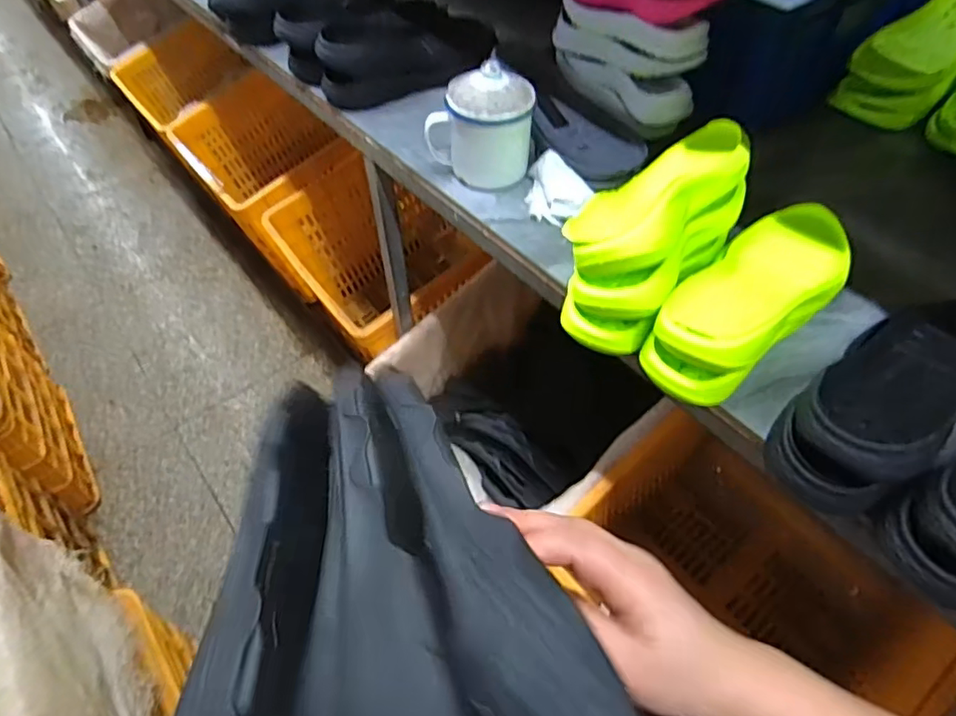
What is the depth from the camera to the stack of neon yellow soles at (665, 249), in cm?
59.6
